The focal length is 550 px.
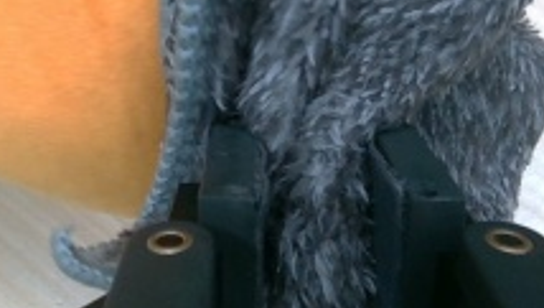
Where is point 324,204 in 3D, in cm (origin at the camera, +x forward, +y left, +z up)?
(8.6, -0.8, -0.8)

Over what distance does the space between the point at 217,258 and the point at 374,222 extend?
2.8cm

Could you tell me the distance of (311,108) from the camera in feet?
0.285

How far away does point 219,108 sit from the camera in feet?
0.290

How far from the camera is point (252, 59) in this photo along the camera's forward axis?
0.086m

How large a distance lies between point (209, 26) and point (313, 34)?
0.052 feet

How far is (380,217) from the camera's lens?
0.273 feet

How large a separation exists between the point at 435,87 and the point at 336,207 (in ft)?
0.083

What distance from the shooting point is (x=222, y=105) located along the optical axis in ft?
0.289

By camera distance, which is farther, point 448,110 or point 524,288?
point 448,110

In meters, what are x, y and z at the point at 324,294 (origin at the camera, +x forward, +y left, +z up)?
(0.086, -0.008, -0.021)

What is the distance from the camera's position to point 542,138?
0.640 ft

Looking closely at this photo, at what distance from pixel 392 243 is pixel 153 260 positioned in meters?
0.033

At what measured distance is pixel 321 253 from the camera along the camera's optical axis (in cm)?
8.6

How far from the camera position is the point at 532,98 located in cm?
10.7

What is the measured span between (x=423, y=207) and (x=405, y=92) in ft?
0.073

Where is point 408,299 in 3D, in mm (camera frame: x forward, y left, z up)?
(78, -19, -20)

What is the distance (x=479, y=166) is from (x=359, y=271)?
1.37 inches

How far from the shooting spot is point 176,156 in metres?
0.090
